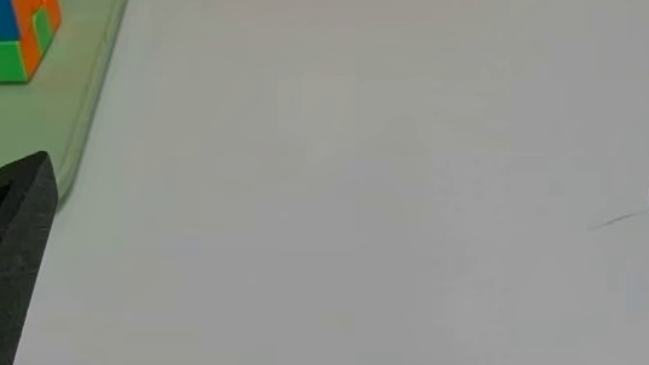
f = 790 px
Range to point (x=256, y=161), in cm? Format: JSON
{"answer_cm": 29.2}
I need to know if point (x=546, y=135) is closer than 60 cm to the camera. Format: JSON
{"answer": true}
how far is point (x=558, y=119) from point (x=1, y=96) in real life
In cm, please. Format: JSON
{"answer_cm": 22.5}
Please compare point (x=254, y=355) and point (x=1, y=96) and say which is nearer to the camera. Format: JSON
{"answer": "point (x=254, y=355)"}
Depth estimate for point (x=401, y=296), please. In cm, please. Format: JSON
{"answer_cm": 24.5}
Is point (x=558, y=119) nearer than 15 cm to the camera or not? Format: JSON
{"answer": false}
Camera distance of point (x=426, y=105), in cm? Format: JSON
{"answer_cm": 32.3}
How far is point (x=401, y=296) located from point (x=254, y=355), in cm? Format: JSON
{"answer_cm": 5.0}
